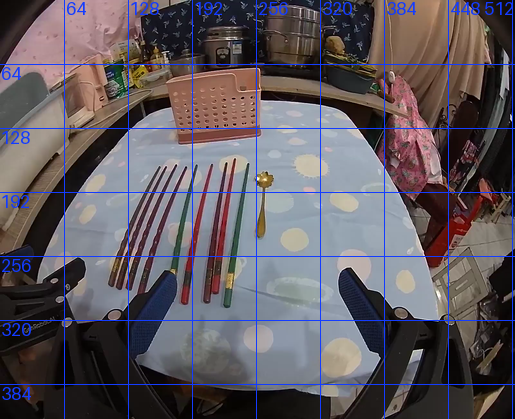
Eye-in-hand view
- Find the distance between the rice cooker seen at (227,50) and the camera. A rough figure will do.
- around 70 cm
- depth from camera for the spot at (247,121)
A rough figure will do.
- around 38 cm
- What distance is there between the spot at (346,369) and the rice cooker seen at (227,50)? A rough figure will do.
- around 112 cm
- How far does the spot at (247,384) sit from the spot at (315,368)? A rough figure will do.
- around 7 cm
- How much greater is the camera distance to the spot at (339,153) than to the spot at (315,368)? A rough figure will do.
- around 22 cm
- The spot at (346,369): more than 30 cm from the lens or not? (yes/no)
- no
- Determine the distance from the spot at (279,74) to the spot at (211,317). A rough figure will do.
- around 93 cm
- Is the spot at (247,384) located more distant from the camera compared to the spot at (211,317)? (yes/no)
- no
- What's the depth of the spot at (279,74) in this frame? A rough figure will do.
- around 73 cm
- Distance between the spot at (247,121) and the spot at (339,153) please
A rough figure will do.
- around 20 cm
